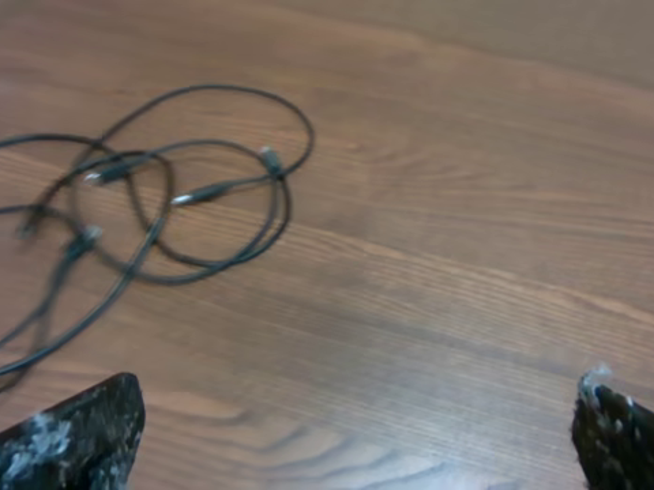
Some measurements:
<question>Estimate how far from the lens the spot at (198, 264) is. (in cm) Leave out the unit.</question>
<answer>36.4</answer>
<question>I need to know which is nearer the camera, the spot at (304, 366) or the spot at (601, 105).</question>
<answer>spot at (304, 366)</answer>
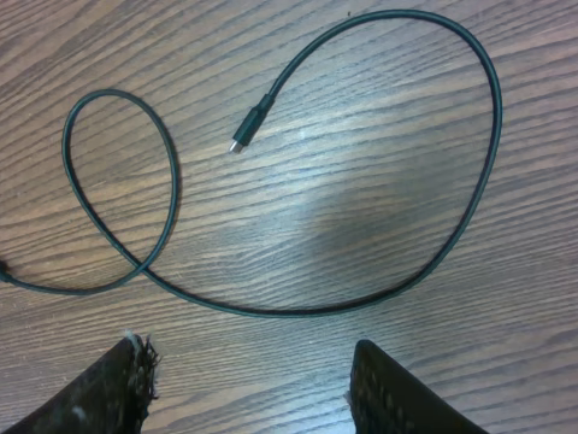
<question>Estimate how far from the lens the spot at (226, 220) is. (in cm) Leave out the unit.</question>
<answer>25.8</answer>
